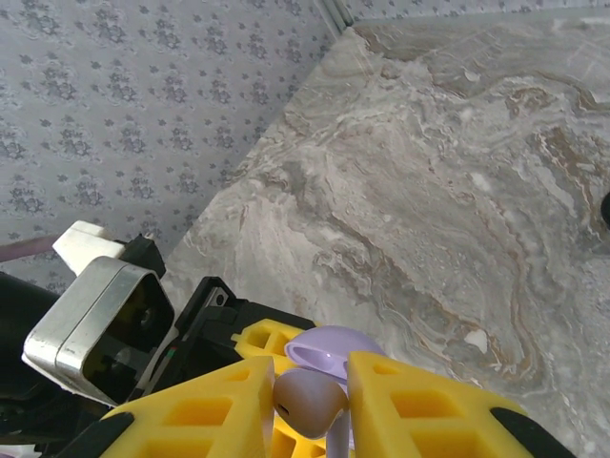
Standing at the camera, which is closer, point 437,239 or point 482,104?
point 437,239

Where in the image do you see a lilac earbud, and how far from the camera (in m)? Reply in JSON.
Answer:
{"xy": [305, 405], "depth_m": 0.085}

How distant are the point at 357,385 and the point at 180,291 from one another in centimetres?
59.5

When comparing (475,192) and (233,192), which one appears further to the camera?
(233,192)

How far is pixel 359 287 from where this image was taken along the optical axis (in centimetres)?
44.0

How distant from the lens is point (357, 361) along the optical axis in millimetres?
84

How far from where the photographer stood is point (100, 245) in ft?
0.505

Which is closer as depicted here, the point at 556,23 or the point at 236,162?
the point at 556,23

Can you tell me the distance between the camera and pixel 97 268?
0.135m

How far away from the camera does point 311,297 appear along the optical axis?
18.57 inches

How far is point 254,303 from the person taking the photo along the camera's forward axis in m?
0.188

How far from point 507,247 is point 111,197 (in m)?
0.618

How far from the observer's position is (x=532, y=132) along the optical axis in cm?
41.7

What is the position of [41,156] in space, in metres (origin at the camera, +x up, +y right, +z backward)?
(0.111, -0.408, -0.567)

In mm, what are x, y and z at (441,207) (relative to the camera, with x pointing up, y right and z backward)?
(26, 158, -434)

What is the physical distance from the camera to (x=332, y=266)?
0.478 m

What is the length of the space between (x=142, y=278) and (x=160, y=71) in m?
0.603
